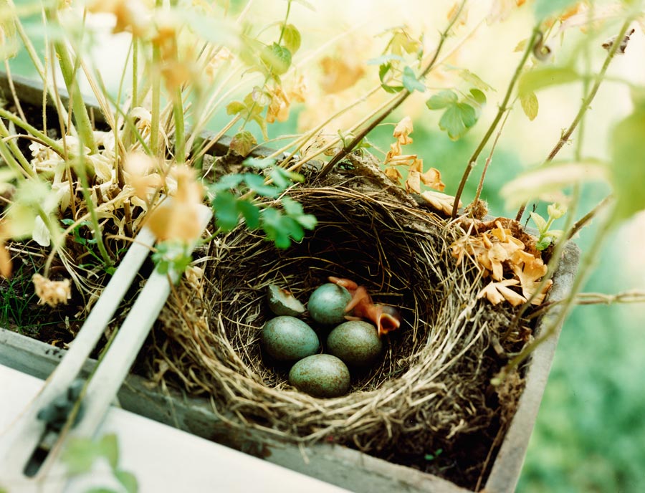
Input: I'd like the distance from the camera to the green plant sprout at [546, 226]. Report lengths in meters.
Output: about 0.463 metres
Input: Tell me how long the broken eggshell fragment is, end to end. Report lengths in meters.
Output: about 0.023 metres
Input: Please work out how wide the green plant sprout at [546, 226] is. Report lengths in meters.
Output: about 0.018 metres
Input: Please report the distance between the lens and the broken eggshell fragment. Report lengths in meters.
Output: about 0.494 metres
Input: How much is the width of the broken eggshell fragment in meters?
Output: about 0.015 metres
Input: width of the speckled eggshell at [320, 376] in meters?
Output: about 0.022 metres
Input: How long is the speckled eggshell at [320, 376] at its longest point in meters?
Output: about 0.031 metres
